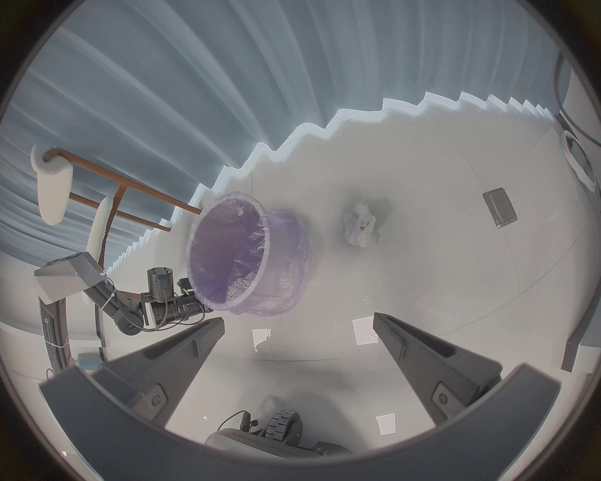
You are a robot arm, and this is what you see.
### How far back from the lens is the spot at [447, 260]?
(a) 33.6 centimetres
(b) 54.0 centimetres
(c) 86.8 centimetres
a

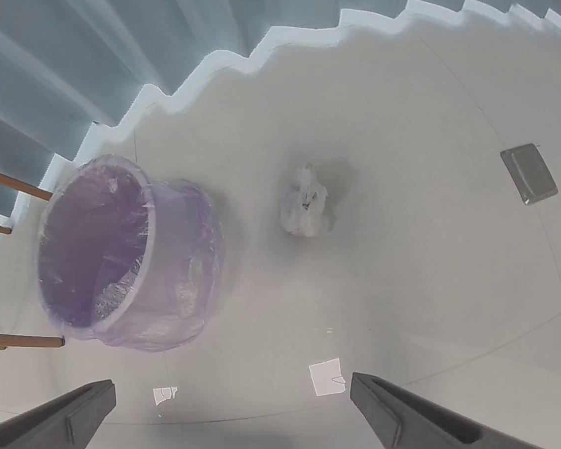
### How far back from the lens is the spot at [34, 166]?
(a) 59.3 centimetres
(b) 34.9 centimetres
a

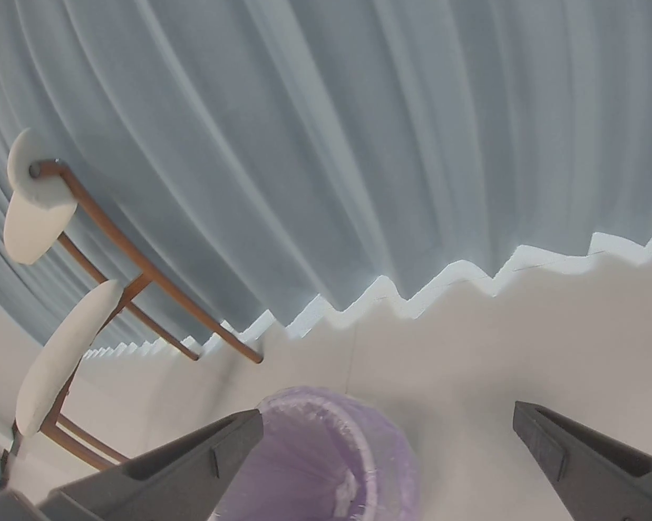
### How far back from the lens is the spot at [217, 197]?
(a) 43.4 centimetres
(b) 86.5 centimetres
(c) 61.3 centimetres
c

